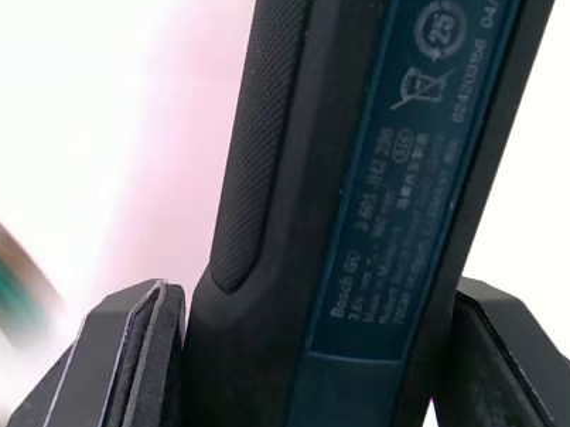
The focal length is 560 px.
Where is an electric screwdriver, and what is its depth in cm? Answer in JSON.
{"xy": [398, 26], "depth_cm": 5.8}
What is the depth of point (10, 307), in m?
0.218
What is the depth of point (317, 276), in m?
0.065
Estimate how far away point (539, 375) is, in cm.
6.3
